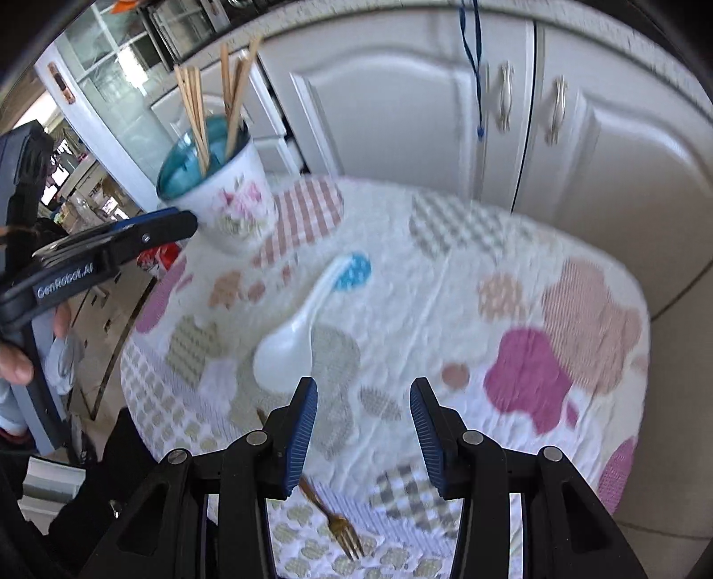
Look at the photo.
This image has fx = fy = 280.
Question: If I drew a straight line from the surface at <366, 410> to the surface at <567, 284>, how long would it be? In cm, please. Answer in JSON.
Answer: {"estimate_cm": 21.1}

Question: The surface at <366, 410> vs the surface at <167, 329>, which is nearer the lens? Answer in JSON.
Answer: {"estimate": "surface at <366, 410>"}

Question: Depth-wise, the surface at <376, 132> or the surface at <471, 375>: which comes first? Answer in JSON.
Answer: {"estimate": "surface at <471, 375>"}

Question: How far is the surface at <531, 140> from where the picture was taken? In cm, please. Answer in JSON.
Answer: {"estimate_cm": 27.4}

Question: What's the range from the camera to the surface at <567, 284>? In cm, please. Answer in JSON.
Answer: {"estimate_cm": 19.9}

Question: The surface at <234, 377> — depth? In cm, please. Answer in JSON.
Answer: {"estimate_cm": 23.0}

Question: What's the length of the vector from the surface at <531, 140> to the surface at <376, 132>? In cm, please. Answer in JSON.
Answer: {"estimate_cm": 25.6}

